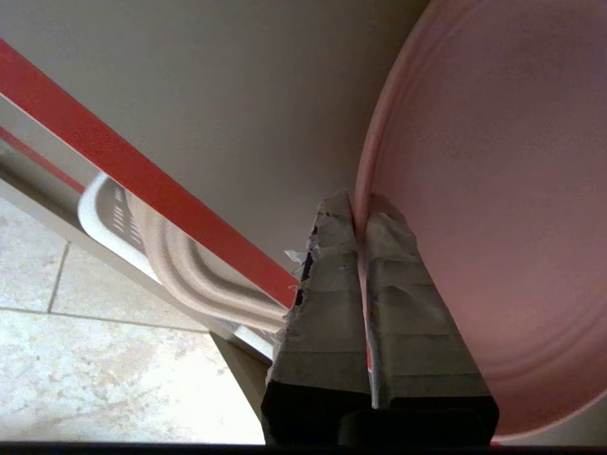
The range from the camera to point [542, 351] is 19.9 centimeters.
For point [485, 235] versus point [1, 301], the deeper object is point [1, 301].
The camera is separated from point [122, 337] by 59.4 centimeters.
